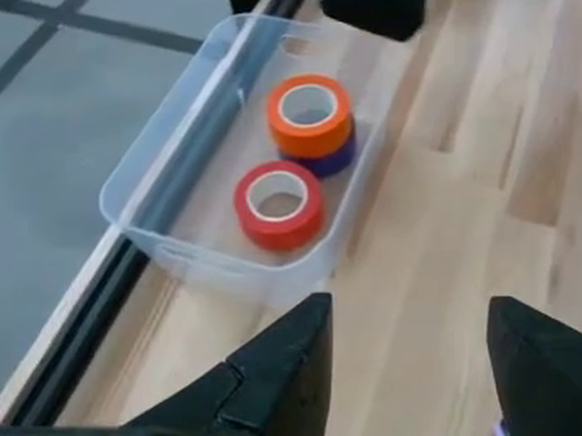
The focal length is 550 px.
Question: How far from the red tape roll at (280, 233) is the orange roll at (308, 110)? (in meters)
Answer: approx 0.102m

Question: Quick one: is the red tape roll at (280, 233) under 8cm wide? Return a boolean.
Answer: True

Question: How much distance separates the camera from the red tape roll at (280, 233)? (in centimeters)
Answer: It's 37.4cm away.

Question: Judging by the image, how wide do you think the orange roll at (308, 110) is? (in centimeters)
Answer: 5.9cm or so.

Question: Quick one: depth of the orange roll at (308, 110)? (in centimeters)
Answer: 41.3cm.

